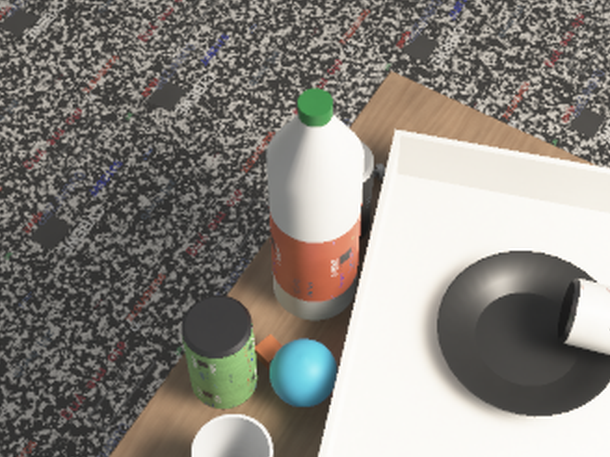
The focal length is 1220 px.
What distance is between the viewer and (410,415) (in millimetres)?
1207

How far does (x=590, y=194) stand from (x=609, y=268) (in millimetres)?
83

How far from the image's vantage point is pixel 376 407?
1211 mm

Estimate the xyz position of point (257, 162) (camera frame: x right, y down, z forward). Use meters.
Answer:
(-0.084, -0.118, 2.166)

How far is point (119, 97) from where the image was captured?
224.5cm

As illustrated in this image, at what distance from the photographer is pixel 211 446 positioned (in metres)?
1.15

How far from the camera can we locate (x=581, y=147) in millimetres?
2180

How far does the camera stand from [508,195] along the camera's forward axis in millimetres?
1345

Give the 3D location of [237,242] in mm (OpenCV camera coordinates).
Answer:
(-115, 24, 2077)

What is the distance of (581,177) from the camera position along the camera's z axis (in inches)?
50.76

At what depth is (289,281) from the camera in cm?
121.5

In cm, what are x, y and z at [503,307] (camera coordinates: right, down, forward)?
(20.7, 8.3, 126.6)

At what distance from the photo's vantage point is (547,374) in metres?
1.23
